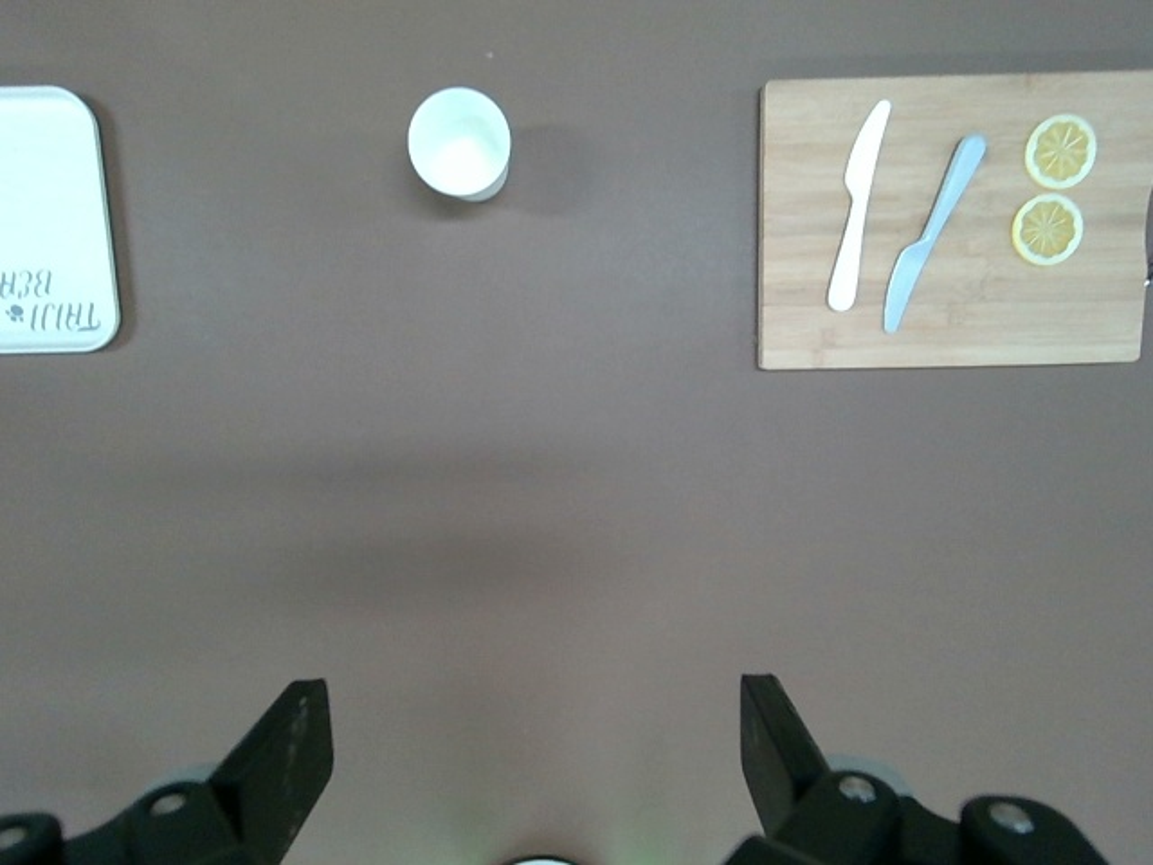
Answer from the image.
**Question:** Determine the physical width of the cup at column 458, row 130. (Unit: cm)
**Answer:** That'd be about 7.9 centimetres.

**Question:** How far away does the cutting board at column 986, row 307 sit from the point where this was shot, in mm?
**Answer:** Somewhere near 594 millimetres.

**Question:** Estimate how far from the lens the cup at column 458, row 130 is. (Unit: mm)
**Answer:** It's about 547 millimetres away.

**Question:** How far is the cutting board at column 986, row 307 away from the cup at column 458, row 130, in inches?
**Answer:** About 18.3 inches.

